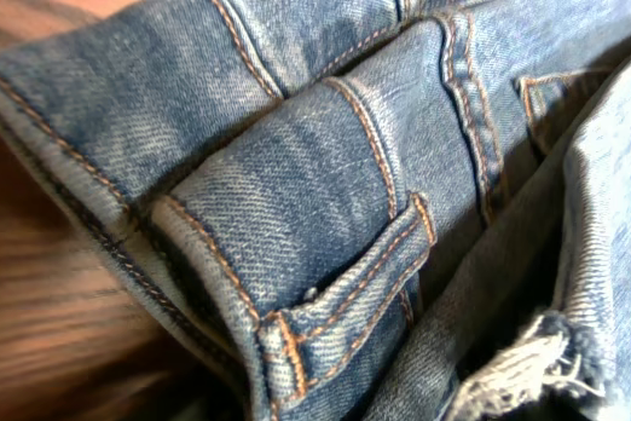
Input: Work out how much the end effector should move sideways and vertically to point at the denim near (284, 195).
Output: Left 1.4 centimetres; up 4.1 centimetres.
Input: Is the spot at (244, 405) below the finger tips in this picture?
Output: Yes.
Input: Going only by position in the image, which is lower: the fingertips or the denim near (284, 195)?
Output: The fingertips.
